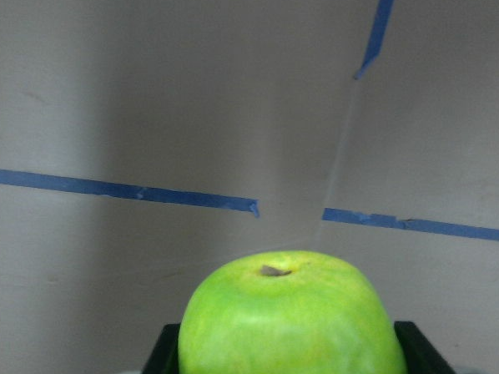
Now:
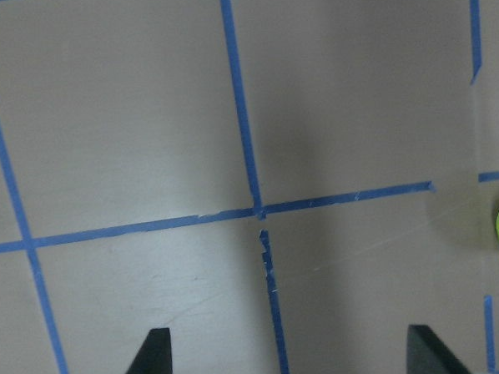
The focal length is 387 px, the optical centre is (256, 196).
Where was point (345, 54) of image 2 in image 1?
out of view
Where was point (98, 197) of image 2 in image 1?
out of view
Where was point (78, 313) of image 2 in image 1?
out of view
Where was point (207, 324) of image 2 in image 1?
out of view
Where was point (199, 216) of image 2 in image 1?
out of view
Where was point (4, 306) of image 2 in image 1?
out of view
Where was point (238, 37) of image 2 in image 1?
out of view
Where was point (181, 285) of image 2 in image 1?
out of view
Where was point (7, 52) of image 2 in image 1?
out of view
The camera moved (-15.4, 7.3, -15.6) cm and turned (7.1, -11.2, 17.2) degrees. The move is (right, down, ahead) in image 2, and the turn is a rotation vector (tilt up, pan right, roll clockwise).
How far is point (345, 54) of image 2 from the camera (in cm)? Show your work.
In image 1: out of view, so can't triangulate
Depth: about 41.0 cm
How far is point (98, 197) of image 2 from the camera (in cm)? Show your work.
In image 1: out of view, so can't triangulate
Depth: about 43.1 cm
